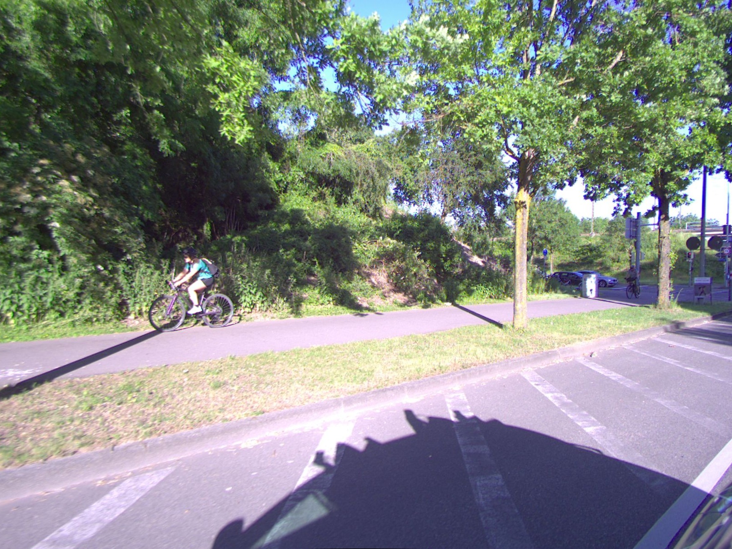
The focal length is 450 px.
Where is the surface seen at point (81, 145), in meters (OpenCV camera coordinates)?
(-6.16, -2.68, 9.80)

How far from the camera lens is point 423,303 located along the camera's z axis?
15.3 metres

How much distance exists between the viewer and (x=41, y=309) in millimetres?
8610

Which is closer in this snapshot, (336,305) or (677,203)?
(336,305)

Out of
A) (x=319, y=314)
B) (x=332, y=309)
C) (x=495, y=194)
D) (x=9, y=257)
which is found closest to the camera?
(x=9, y=257)

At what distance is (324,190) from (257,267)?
37.4 feet

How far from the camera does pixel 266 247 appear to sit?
603 inches

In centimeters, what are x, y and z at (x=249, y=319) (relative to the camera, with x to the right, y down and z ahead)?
(-276, 101, 1078)

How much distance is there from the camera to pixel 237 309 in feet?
33.0

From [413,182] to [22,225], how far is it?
74.3 feet

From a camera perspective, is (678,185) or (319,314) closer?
(319,314)

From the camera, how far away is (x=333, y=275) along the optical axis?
1371cm

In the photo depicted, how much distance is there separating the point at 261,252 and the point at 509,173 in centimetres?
684

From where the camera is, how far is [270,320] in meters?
10.6

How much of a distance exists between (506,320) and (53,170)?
35.5 ft

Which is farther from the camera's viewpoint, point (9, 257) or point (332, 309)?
point (332, 309)

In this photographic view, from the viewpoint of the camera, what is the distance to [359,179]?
20306mm

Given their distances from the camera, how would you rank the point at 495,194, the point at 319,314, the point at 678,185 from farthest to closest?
the point at 495,194 > the point at 678,185 > the point at 319,314

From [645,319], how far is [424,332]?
746 centimetres

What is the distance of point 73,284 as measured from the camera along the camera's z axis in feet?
29.4

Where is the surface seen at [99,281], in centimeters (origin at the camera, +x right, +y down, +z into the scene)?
(-546, 13, 931)

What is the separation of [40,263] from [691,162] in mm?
18831

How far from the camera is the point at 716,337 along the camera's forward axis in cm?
1046
